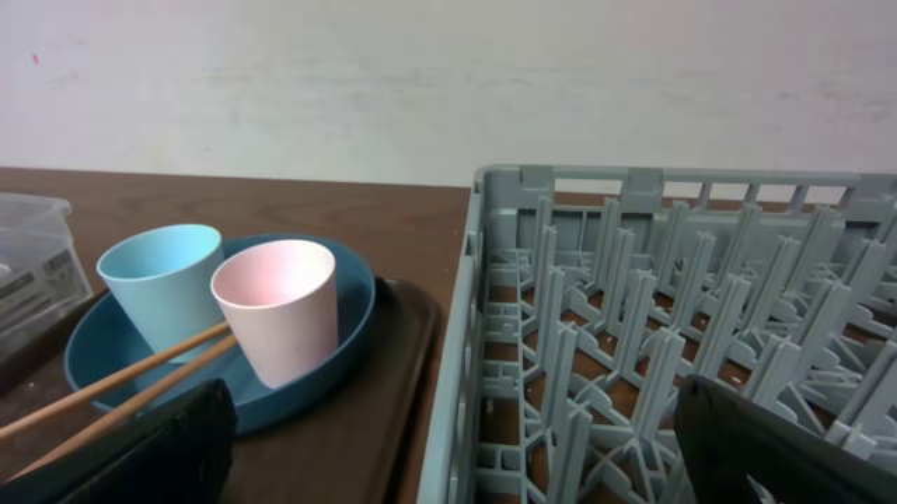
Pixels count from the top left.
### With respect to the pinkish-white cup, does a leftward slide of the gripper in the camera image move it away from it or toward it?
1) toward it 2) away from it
1

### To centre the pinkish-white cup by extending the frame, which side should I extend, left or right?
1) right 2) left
2

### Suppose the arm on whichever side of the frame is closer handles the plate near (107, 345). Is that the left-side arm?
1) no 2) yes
2

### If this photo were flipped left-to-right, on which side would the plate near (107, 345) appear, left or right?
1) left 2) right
2

